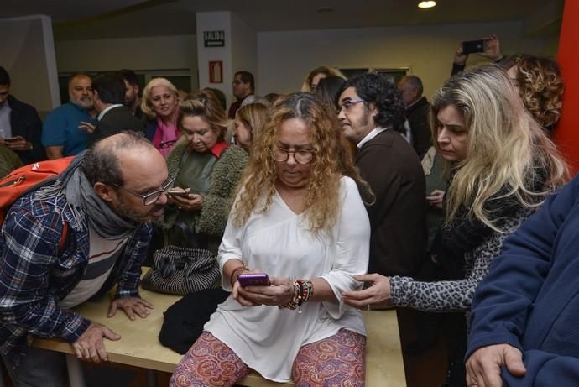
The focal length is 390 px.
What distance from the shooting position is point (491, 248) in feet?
4.06

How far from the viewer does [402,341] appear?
2688mm

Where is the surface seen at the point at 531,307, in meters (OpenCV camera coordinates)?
(0.59, 0.28, 0.95)

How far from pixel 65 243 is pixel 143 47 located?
25.3 ft

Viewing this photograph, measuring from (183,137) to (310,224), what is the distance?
55.6 inches

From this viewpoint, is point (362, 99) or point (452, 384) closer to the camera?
point (452, 384)

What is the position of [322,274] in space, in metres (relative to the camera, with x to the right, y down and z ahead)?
(0.12, 0.29, 1.38)

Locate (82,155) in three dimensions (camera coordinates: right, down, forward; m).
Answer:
(-0.78, -0.14, 1.46)

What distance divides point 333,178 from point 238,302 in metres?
0.56

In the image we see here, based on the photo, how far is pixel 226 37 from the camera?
609cm

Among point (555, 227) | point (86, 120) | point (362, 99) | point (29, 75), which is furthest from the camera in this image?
point (29, 75)

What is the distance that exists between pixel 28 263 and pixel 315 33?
7.15 metres

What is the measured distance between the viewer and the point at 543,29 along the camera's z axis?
5922 mm

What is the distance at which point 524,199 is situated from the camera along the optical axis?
1180 millimetres

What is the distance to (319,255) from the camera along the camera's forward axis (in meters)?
1.38

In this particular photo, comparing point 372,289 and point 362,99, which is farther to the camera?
point 362,99

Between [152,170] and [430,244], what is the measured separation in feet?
5.94

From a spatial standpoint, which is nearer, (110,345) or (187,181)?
(110,345)

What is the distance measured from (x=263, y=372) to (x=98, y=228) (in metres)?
0.78

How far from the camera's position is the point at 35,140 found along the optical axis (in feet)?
12.4

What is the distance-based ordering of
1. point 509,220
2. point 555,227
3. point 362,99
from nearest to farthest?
point 555,227 < point 509,220 < point 362,99

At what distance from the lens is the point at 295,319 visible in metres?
1.38

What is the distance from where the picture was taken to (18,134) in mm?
3691
